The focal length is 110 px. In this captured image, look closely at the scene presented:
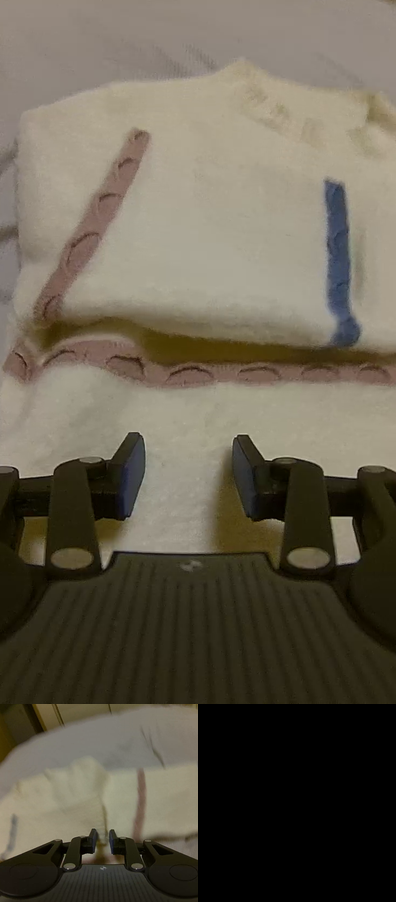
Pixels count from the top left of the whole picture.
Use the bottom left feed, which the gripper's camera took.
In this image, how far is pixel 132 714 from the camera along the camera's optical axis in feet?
1.660

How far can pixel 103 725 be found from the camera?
48.4 centimetres

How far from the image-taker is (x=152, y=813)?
0.487ft

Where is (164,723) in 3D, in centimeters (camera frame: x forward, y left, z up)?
(29.0, -23.3, 29.8)

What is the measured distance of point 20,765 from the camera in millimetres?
473

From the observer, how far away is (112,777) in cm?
22.0

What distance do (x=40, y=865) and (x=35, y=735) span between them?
3.392 m

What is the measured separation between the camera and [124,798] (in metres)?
0.189

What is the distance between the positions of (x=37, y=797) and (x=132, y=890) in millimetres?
290

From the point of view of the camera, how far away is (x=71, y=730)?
57.5cm

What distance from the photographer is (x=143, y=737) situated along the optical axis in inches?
12.19

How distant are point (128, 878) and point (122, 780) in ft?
0.606

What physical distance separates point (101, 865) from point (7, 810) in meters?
0.379

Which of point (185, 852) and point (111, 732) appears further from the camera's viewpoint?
point (111, 732)

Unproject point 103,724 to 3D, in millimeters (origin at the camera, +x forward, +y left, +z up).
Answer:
(501, -20, 423)

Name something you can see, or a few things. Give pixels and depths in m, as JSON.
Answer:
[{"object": "pale lilac sheet", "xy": [104, 743], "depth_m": 0.345}]

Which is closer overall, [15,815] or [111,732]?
[15,815]

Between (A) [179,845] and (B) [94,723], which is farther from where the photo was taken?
(B) [94,723]
